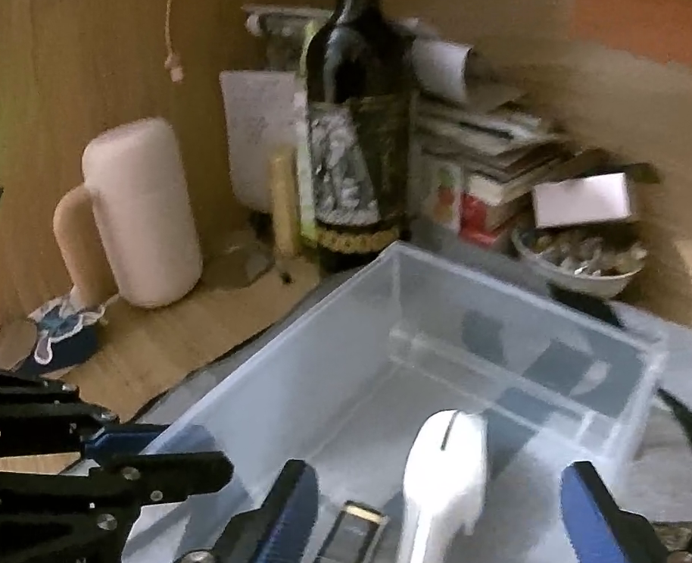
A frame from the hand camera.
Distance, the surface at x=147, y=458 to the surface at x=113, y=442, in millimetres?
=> 20 mm
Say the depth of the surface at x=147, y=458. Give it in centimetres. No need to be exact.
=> Its depth is about 16 cm.
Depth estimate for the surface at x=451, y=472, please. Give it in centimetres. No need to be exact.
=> About 19 cm.
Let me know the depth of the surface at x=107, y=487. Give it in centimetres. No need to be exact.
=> 13 cm, roughly.
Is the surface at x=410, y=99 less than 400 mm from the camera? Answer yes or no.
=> Yes
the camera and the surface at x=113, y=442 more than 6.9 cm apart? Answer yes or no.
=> Yes
